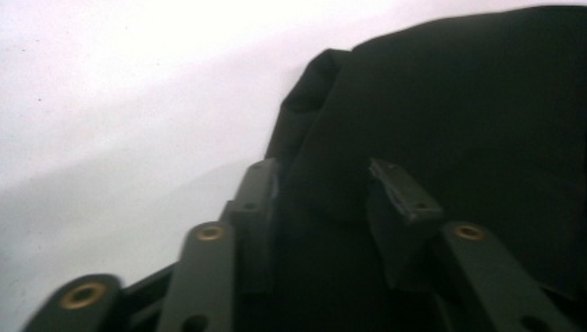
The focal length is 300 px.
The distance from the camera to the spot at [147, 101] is 12.8 centimetres.
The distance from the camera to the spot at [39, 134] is 11.8 centimetres.
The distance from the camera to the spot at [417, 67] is 13.8 centimetres.
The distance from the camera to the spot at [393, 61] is 13.8 centimetres.
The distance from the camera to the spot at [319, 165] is 10.1 centimetres.
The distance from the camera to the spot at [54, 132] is 11.9 centimetres.
